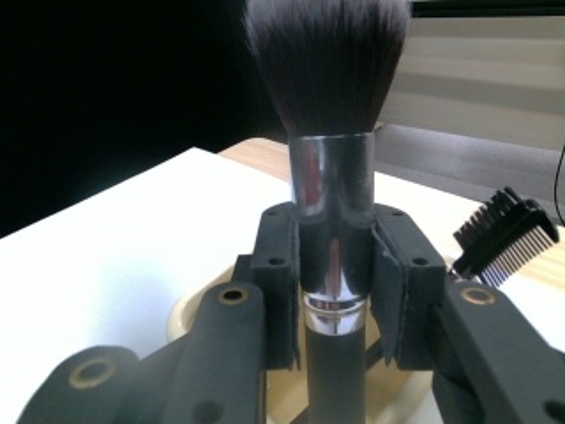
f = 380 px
Operator: Tell me the distance from the camera to the makeup brush near (331, 230).
a) 8.7 centimetres
b) 15.9 centimetres
Robot: a
Operator: Is it the case that the point at (182, 52) lies farther from the camera than the point at (362, 108)?
a) Yes
b) No
Robot: a
Operator: Estimate, in the real 3D scene, the distance from the makeup brush near (331, 230) to the point at (182, 52).
a) 308.1 centimetres
b) 84.3 centimetres
c) 161.1 centimetres
Robot: b
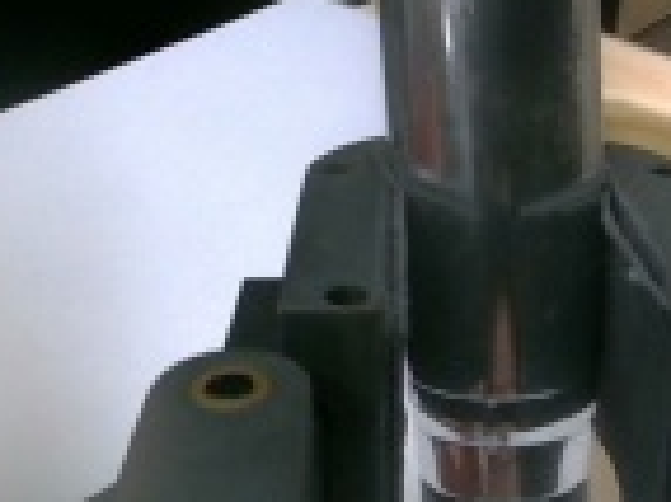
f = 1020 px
Operator: Tell me the distance from the camera to the metal ferrule near (490, 185).
a) 8.2 centimetres
b) 3.5 centimetres
c) 5.3 centimetres
d) 12.5 centimetres
Robot: a
Operator: Is it the case that the point at (288, 415) lies farther from the camera than the point at (551, 480)?
a) Yes
b) No
Robot: b
Operator: Estimate, in the real 3D scene, the distance from the metal ferrule near (490, 185) to the point at (68, 368).
a) 31.2 centimetres
b) 20.6 centimetres
c) 47.2 centimetres
Robot: a
